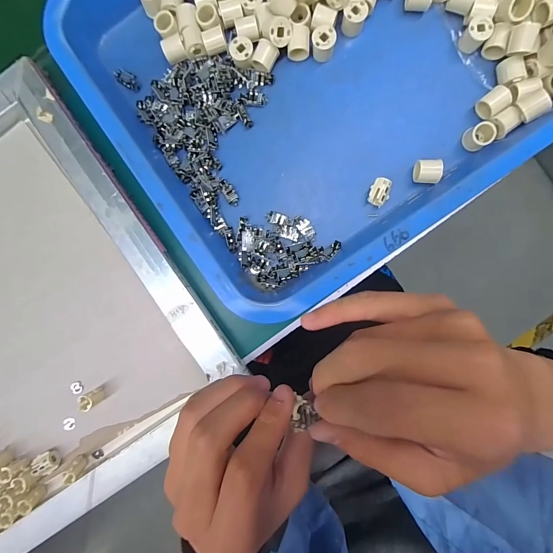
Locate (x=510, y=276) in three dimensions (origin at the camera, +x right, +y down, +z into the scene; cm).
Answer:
(74.9, -0.2, 100.7)

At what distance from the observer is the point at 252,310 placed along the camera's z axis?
0.26 m

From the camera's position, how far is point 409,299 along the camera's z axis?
0.558ft

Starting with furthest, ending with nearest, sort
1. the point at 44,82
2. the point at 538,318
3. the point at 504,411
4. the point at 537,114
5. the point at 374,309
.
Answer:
1. the point at 538,318
2. the point at 44,82
3. the point at 537,114
4. the point at 374,309
5. the point at 504,411

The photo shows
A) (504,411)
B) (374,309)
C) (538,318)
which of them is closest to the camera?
(504,411)

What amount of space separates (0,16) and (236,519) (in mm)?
889

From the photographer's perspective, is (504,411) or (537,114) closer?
(504,411)

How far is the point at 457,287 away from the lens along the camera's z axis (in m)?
1.07

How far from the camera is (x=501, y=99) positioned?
10.30 inches

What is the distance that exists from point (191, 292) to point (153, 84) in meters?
0.19

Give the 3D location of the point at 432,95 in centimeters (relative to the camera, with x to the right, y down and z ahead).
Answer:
(13.9, -16.1, 28.2)

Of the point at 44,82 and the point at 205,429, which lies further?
the point at 44,82

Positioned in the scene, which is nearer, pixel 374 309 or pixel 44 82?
pixel 374 309

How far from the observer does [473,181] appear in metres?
0.25

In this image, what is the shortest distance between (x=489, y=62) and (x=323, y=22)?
14.8cm

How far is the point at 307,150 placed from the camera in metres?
0.29

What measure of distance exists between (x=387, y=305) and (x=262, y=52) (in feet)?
0.79

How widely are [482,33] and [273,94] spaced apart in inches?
6.98

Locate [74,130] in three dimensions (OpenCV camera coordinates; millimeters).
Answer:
(-180, -131, 286)

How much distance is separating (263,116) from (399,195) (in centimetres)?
14.2

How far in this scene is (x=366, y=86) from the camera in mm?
284

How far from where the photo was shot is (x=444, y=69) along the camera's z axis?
0.28 m

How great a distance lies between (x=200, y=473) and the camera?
5.99 inches
